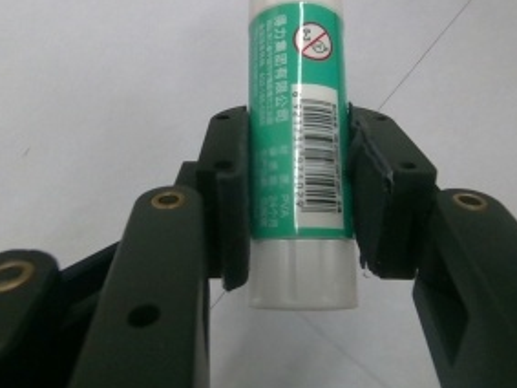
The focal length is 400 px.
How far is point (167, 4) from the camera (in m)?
0.196
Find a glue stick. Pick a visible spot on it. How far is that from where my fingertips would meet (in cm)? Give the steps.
Where the fingertips would meet: pixel (287, 162), depth ≈ 10.8 cm
Glue stick: pixel (304, 255), depth ≈ 7.9 cm
Ahead = object depth − fingertip depth = 7.9 − 10.8 = -2.9 cm
Right of the fingertips ≈ 0.2 cm
Down from the fingertips ≈ 2.0 cm
Straight-line distance = √(ahead² + right² + down²) = √((-2.9)² + 0.2² + 2.0²) = 3.5 cm
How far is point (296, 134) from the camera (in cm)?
8.8
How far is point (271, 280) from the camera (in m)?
0.082
